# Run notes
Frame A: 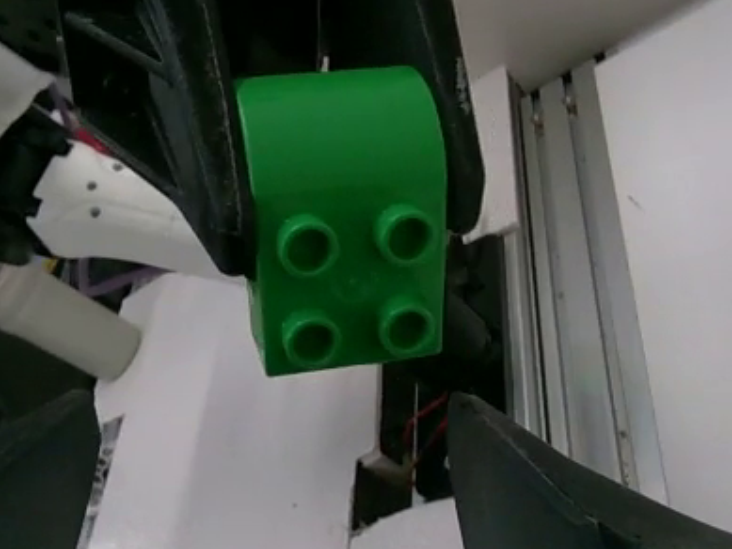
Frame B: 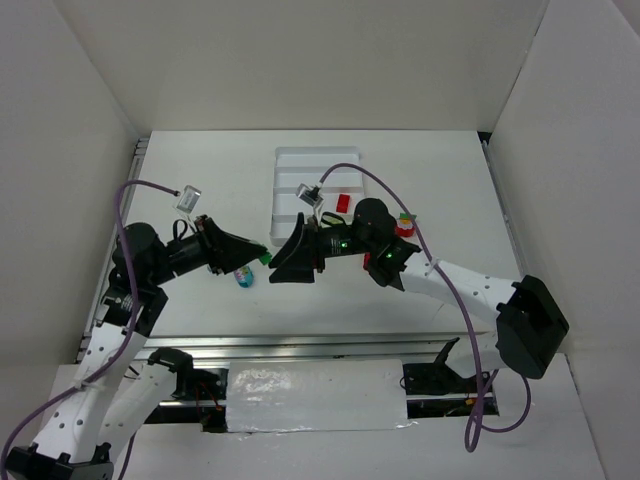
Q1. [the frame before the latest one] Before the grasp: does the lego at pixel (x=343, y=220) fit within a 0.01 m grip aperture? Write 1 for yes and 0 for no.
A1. 0

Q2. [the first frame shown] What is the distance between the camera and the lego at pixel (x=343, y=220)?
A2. 0.114 m

